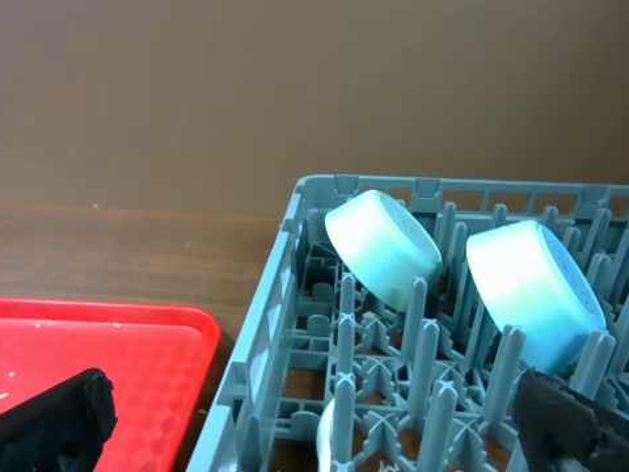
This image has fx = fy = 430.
| further back: the spot at (x=294, y=135) or the spot at (x=536, y=196) | spot at (x=294, y=135) |
| range the spot at (x=294, y=135) to the spot at (x=236, y=116) (inches) | 3.3 |
| depth to the spot at (x=520, y=100) (inches) | 21.1 |
| viewer distance to the spot at (x=191, y=46) (inches) | 21.5 |
| camera depth of the spot at (x=236, y=116) (inches) | 22.9 |
| camera range to the spot at (x=115, y=113) (inches) | 23.5 |
